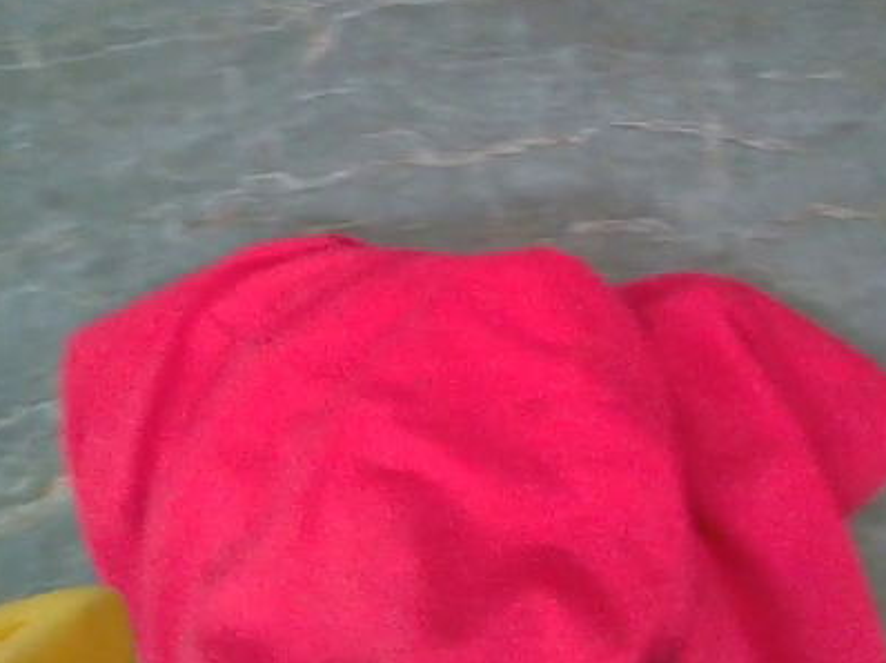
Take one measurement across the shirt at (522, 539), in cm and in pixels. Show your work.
Real size: about 25.8 cm
Edges: (87, 539), (851, 539)
Size in pixels = 851 - 87 = 764 px
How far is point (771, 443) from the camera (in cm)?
26.5
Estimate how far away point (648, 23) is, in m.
0.340
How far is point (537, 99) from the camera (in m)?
0.340
